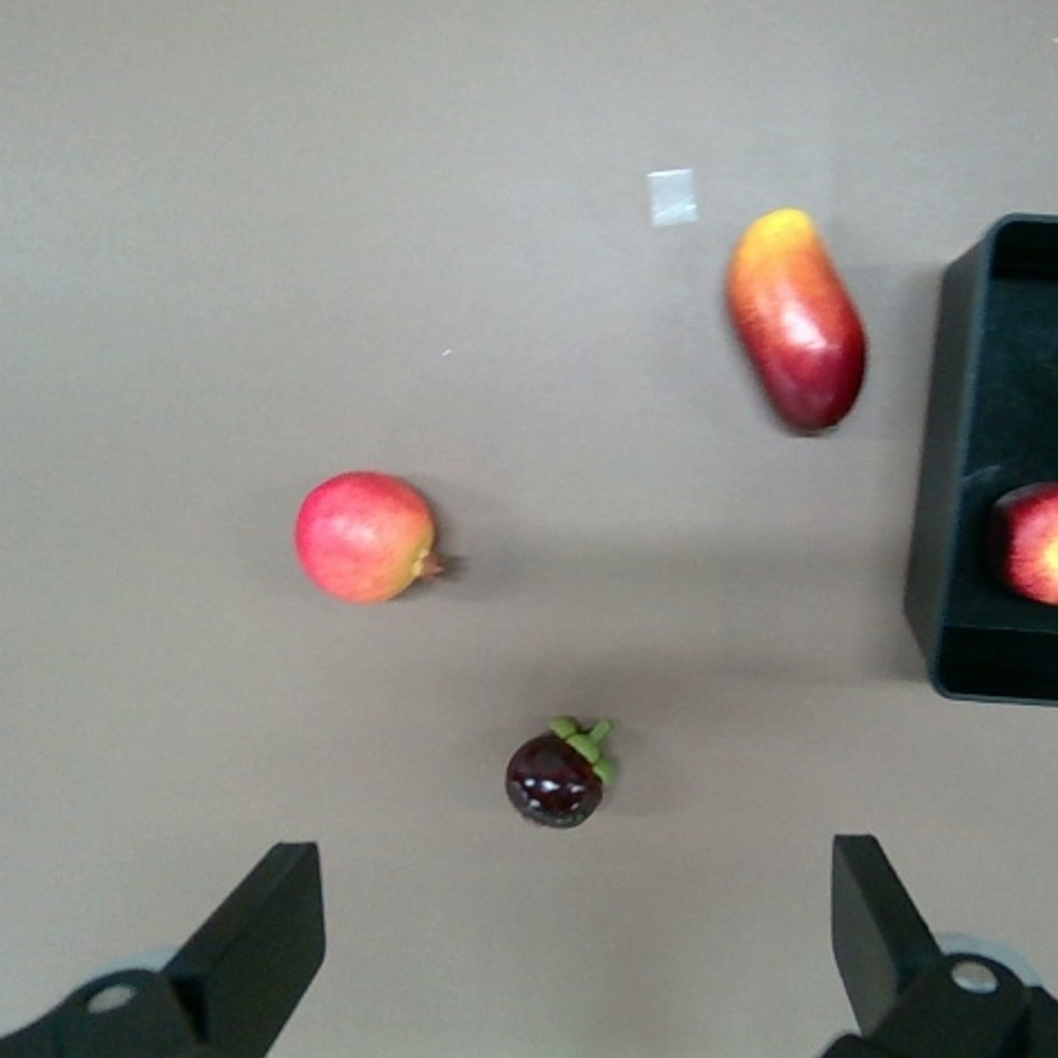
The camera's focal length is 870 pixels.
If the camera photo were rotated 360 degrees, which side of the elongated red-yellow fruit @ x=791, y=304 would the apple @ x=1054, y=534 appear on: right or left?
right

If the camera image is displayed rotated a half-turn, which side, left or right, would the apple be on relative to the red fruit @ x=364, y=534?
left

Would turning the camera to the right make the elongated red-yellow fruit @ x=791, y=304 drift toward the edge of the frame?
no

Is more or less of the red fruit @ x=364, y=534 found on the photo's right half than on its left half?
less

